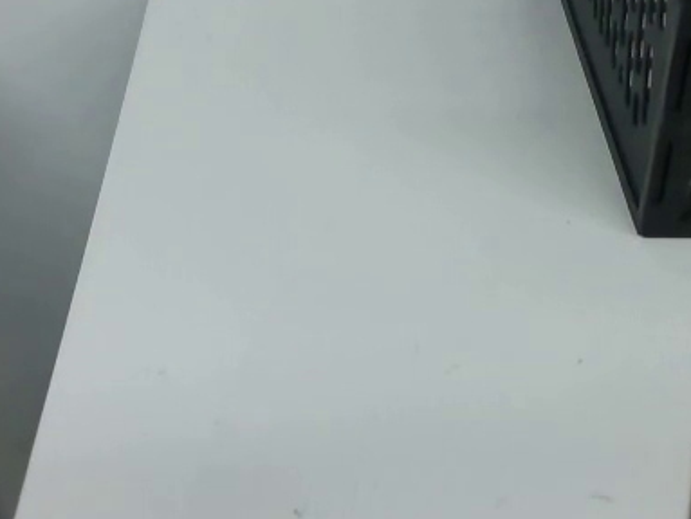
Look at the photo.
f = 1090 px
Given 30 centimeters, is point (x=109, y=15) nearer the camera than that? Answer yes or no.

No.

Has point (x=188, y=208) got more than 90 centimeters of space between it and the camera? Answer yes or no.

No.

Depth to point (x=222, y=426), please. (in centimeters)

32.8 centimeters.

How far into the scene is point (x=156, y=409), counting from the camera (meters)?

0.333 meters.

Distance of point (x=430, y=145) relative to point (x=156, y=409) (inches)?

6.5 inches.

